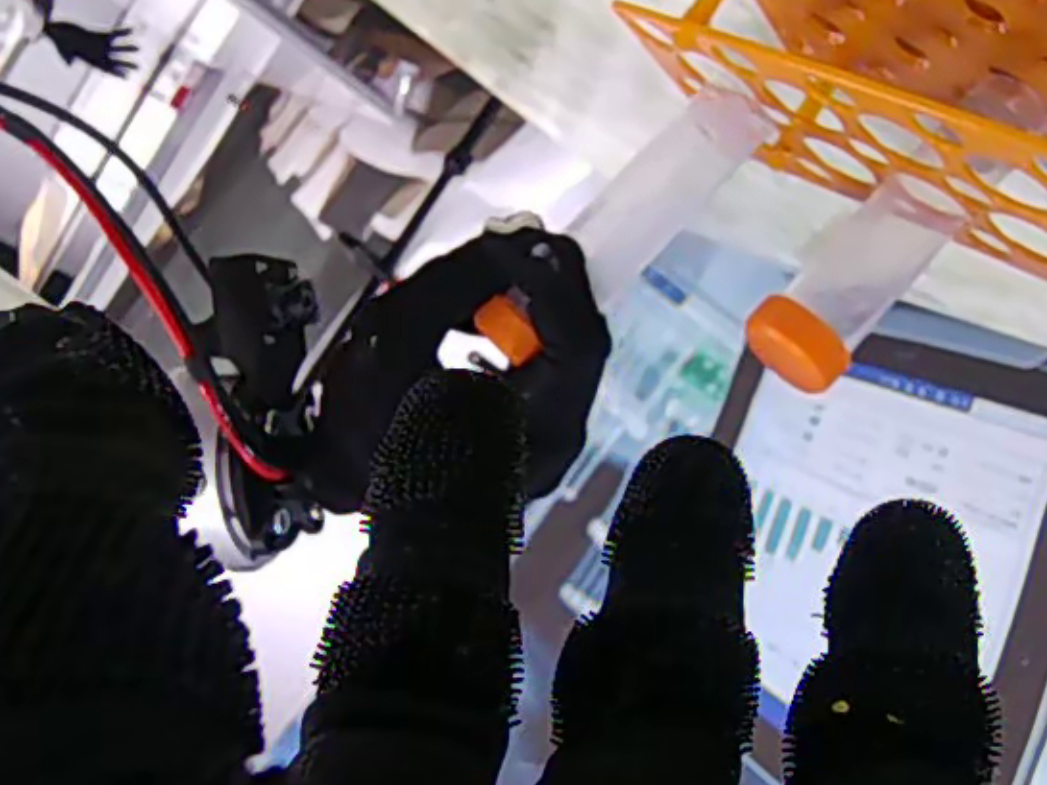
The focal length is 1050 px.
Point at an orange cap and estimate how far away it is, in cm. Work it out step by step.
Position in the image: (794, 340)
Opposite edges: (758, 307), (833, 382)
Size in the image = sqrt((833 - 758)^2 + (382 - 307)^2) = 106 px
True size: about 3.2 cm
Distance = focal length * true size / size in the image = 1050 * 3.2 / 106 = 31.7 cm
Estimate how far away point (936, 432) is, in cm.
82.5
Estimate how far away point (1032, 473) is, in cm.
75.4
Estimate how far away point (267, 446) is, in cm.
36.5
